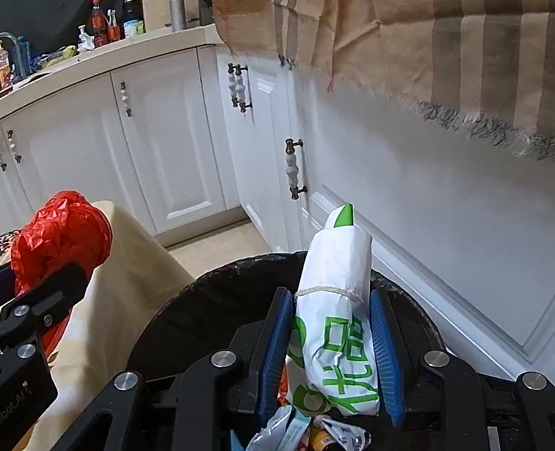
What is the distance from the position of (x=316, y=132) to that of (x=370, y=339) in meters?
0.424

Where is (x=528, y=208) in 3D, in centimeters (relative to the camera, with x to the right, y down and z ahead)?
(19.1, -1.2, 19.6)

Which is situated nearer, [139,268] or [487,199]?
[487,199]

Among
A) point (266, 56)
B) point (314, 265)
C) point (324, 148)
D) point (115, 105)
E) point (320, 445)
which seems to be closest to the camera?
point (314, 265)

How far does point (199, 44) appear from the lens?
90.7 centimetres

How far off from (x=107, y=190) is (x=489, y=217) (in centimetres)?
113.8

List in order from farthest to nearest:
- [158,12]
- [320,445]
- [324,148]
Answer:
[158,12] > [324,148] > [320,445]

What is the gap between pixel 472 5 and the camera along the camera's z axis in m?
0.132

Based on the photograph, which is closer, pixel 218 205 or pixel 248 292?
pixel 248 292

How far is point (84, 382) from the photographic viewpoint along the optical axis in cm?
16.1

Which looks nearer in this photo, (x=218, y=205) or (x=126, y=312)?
(x=126, y=312)

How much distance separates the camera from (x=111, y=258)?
0.273 meters

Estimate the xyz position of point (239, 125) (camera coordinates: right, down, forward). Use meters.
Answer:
(-0.117, -0.291, 0.922)

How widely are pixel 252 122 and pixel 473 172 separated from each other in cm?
62.6

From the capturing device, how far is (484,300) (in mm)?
271

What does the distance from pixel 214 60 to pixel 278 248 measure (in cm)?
64.5

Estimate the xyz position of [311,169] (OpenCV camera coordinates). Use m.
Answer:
(0.058, -0.096, 0.556)

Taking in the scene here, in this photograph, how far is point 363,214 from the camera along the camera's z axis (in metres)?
0.446

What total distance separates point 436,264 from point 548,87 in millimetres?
246

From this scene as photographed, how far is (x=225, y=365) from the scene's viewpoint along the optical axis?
7.7 cm

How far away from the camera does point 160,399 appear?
2.78 inches

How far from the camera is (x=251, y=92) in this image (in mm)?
726
